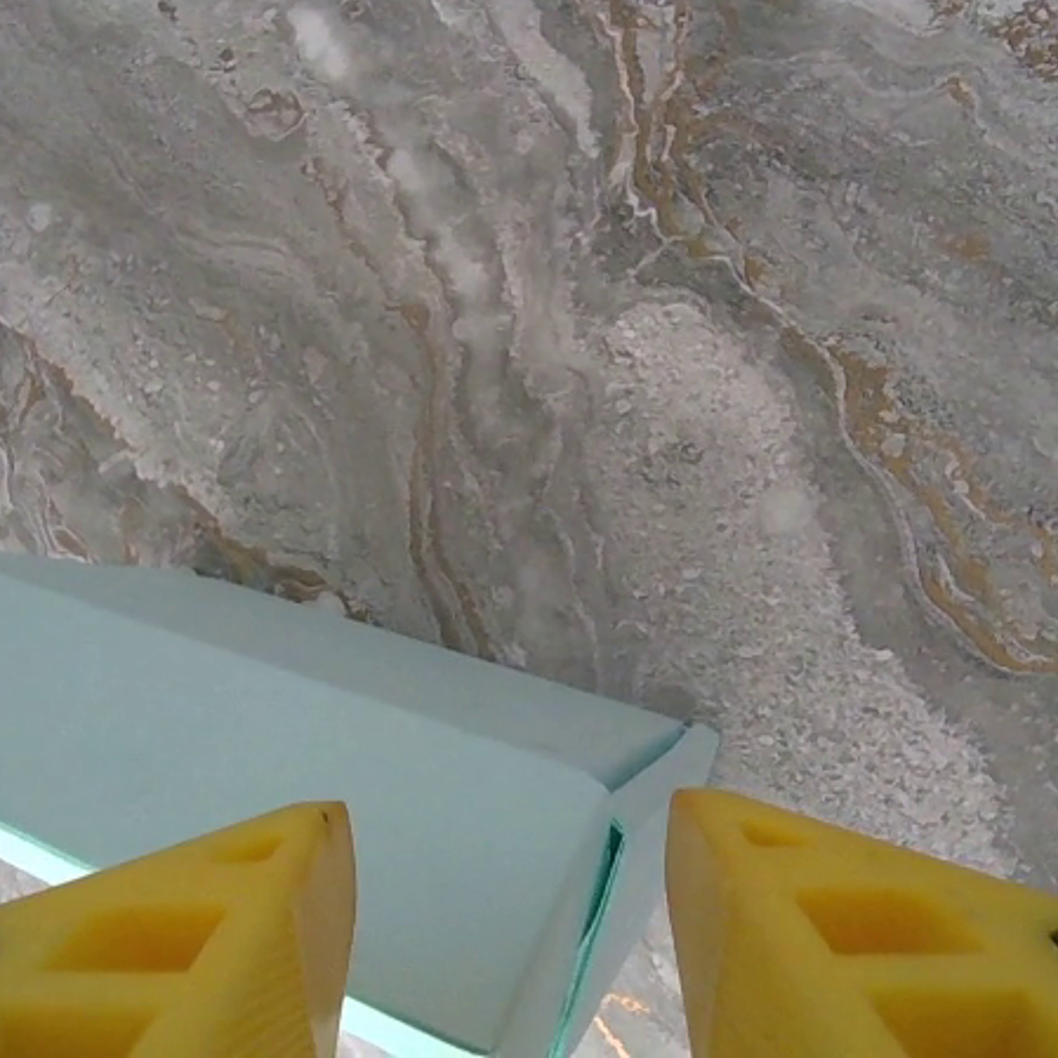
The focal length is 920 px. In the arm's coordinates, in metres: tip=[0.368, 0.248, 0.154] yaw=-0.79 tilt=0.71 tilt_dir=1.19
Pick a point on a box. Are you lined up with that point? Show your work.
Box: pixel (170, 731)
Going straight down, the gripper lands at: (592, 800)
Offset right in the picture ≈ -0.064 m
Offset up in the picture ≈ 0.010 m
Picture right, in the arm's axes = (cos(yaw), sin(yaw)) = (cos(-0.79), sin(-0.79)) = (0.704, -0.710)
Picture up, in the arm's axes = (-sin(yaw), cos(yaw)) = (0.710, 0.704)
Move = offset right × picture right + offset up × picture up = -0.064 × (0.704, -0.710) + 0.010 × (0.710, 0.704) = (-0.038, 0.052) m
Goal = tip + move = (0.368, 0.248) + (-0.038, 0.052) = (0.330, 0.300) m
Distance to move = √((-0.038)² + 0.052²) = 0.064 m
Lined up (within 0.02 m)? 0.064 ≥ 0.02, so no
